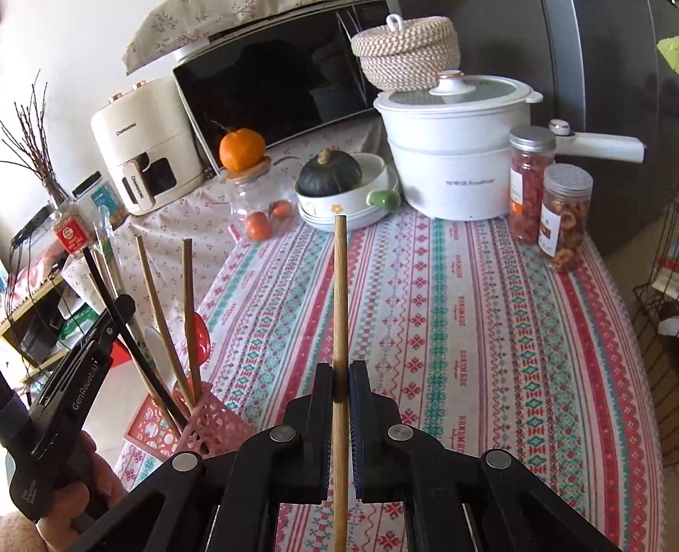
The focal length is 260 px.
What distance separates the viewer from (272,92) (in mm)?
534

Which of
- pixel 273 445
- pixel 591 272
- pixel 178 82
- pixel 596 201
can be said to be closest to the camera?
pixel 273 445

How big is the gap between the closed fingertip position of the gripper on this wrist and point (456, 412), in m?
0.181

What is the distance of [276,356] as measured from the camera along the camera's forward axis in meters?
0.366

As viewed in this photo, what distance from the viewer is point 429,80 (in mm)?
385

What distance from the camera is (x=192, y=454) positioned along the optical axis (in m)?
0.067

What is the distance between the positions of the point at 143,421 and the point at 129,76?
3.058 ft

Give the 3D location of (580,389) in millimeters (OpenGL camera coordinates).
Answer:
(225, -97, -219)

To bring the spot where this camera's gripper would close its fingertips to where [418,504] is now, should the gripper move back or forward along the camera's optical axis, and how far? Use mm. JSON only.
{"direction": "back", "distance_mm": 75}

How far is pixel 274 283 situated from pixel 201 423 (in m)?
0.274

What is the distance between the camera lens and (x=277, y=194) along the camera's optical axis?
573 millimetres

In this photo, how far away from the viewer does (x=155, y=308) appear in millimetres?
187

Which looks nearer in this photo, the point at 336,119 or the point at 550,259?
the point at 550,259

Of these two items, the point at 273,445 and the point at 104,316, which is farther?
the point at 104,316

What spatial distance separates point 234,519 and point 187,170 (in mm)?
752

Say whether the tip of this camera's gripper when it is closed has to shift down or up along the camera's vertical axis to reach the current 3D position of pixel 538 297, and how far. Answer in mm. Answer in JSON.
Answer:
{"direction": "up", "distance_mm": 22}

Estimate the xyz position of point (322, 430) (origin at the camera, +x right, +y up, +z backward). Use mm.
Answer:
(-5, -41, -83)

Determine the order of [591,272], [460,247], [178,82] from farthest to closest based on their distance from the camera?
[178,82], [460,247], [591,272]

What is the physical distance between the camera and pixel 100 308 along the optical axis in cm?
69.7

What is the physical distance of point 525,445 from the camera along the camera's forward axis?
0.682ft

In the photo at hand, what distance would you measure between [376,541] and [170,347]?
0.219m

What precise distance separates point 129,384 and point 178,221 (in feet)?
1.994

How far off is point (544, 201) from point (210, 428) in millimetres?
403

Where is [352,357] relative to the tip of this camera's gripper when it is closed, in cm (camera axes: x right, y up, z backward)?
(1.2, -4.1, -20.6)

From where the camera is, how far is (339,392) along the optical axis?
0.119 meters

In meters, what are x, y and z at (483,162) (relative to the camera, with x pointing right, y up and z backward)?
(0.182, 0.157, -0.350)

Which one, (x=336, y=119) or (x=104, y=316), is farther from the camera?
(x=336, y=119)
